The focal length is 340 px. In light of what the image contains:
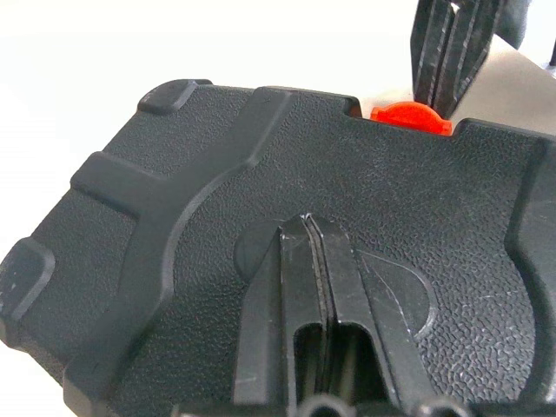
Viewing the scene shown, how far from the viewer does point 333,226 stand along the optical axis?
90 mm

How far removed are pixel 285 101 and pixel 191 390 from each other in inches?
4.12

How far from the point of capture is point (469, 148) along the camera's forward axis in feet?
0.353

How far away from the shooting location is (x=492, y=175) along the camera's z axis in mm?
101

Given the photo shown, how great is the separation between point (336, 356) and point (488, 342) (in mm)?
42

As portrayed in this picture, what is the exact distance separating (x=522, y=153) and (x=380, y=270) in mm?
57

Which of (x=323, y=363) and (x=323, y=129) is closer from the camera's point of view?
(x=323, y=363)

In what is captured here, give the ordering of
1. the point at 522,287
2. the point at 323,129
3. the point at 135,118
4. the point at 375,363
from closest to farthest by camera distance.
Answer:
the point at 375,363
the point at 522,287
the point at 323,129
the point at 135,118

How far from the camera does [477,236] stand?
9.3 cm

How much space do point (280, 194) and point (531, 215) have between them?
71 millimetres

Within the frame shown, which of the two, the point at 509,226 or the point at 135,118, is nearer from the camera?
the point at 509,226

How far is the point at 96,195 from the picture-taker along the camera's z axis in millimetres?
137

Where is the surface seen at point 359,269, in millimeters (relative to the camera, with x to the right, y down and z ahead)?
(17, 13, 72)

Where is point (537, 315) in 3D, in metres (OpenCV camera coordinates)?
(0.060, 0.025, 0.079)

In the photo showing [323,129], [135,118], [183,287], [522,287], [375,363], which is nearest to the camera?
[375,363]

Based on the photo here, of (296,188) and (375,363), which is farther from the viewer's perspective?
(296,188)

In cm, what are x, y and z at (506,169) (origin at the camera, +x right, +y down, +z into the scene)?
(6.7, -1.2, 10.0)

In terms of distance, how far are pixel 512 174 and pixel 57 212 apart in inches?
6.45

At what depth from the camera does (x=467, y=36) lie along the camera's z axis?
0.431 feet

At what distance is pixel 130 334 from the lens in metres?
0.100

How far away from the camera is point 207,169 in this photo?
0.128 meters

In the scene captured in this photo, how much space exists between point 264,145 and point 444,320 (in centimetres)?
8.1

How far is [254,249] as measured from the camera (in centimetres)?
10.6
